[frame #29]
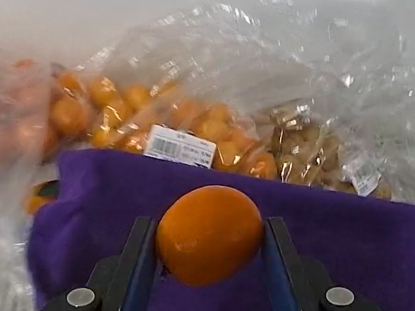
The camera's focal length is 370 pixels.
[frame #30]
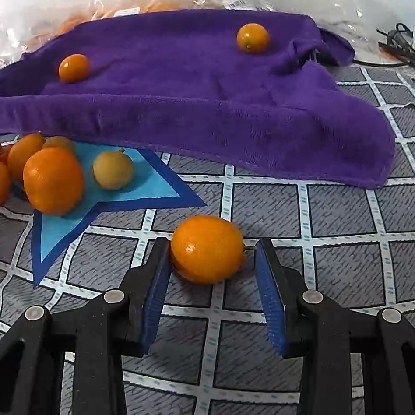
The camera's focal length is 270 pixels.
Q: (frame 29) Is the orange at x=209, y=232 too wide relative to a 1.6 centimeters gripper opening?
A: Yes.
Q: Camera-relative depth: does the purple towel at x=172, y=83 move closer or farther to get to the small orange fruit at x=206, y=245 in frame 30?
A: Closer.
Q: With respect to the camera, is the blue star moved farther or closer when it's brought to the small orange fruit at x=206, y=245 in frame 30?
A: Closer.
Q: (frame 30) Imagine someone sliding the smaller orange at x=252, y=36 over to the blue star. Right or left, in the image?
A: Left.
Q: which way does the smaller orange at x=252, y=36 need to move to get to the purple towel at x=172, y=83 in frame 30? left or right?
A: Left.
